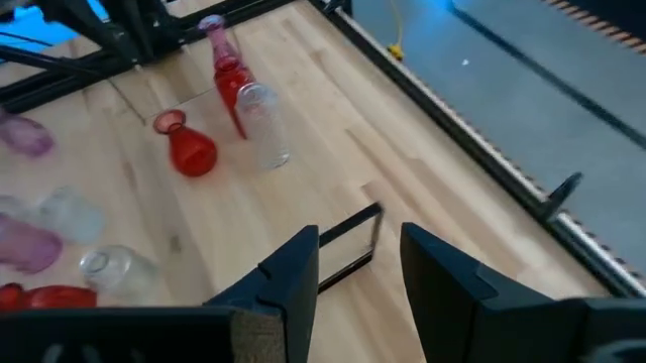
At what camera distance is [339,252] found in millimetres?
430

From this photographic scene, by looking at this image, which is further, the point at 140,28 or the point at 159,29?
the point at 159,29

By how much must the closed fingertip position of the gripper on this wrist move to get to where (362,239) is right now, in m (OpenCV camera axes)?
(0.035, 0.058, 0.329)

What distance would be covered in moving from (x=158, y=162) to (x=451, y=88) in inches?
63.79

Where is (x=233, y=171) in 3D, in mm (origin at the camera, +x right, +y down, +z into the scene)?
(-146, -16, 503)

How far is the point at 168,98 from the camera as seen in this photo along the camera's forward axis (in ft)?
2.131

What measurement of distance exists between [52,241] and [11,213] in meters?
0.078

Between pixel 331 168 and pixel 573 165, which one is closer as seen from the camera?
pixel 331 168

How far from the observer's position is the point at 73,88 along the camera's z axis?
67.2 cm

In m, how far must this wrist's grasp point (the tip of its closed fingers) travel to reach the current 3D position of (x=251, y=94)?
0.337

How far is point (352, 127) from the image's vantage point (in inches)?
23.14

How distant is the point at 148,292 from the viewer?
1.516ft

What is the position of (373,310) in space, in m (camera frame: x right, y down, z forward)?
(0.060, 0.170, 0.435)

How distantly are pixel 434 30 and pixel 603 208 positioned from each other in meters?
1.338

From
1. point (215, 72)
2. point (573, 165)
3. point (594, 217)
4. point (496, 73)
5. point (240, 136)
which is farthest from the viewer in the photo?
point (496, 73)

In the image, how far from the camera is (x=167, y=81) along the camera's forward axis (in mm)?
674

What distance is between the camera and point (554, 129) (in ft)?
5.276

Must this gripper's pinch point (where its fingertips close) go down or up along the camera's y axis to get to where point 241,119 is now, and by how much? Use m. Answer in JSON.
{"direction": "up", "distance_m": 0.099}

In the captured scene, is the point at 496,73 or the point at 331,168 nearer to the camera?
the point at 331,168

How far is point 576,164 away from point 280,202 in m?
1.603

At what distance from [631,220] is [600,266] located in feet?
4.268

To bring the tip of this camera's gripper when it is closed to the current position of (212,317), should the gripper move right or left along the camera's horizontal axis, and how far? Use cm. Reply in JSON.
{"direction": "left", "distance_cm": 2.3}

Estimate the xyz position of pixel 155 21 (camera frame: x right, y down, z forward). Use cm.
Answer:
(-36.9, -34.3, 69.1)

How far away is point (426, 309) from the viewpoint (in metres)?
0.082

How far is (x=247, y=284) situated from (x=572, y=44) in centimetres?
246.4

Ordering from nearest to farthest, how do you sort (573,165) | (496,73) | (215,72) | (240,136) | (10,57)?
(215,72) < (240,136) < (10,57) < (573,165) < (496,73)

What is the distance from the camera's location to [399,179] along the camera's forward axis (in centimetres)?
53.0
